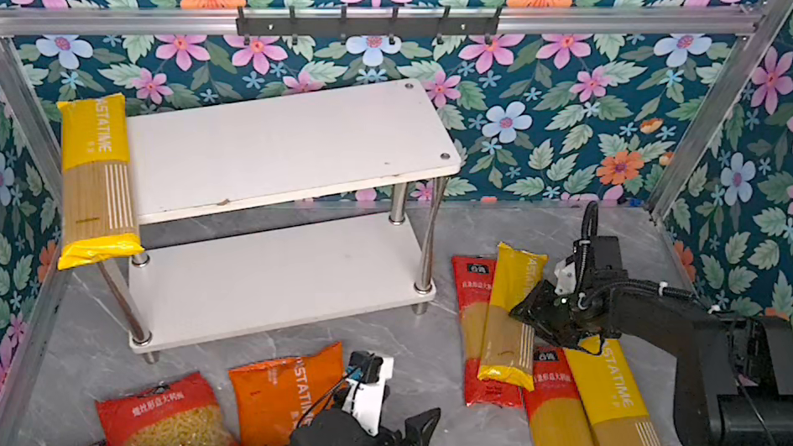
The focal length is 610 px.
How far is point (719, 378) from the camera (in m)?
0.549
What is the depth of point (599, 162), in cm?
118.9
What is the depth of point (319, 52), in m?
1.017
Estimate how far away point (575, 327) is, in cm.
89.6
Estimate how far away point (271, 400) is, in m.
0.931
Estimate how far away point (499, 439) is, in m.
0.933
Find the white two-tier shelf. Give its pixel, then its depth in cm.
(322, 203), 126.7 cm
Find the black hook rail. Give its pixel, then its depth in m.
(293, 26), 0.933 m
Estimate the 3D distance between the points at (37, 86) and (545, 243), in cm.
96.0
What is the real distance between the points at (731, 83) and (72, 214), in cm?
103.5
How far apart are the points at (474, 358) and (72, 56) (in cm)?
81.6
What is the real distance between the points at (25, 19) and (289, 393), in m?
0.704
